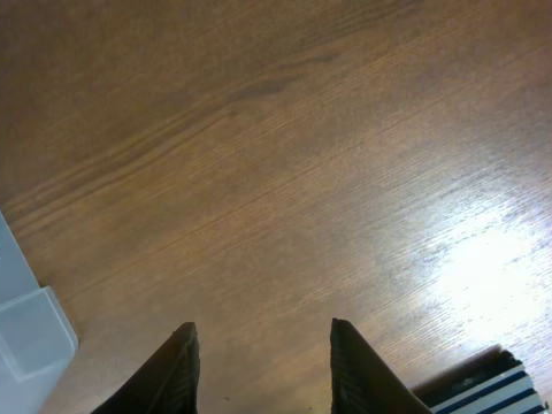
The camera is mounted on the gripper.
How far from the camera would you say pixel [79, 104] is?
~31.1 cm

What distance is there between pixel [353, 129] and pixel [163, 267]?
~20.9 cm

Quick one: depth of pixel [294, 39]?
~31.3 cm

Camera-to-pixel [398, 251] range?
~34.5 cm

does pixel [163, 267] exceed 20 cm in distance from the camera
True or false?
true

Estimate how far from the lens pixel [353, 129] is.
~32.7 cm

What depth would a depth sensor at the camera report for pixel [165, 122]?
~31.7 cm

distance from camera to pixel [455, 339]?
~36.2 cm

